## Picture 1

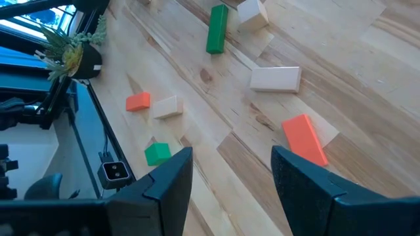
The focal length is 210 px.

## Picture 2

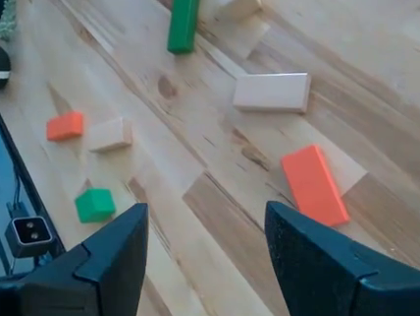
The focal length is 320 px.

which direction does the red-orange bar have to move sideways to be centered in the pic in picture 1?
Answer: right
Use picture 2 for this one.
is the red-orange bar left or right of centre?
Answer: right
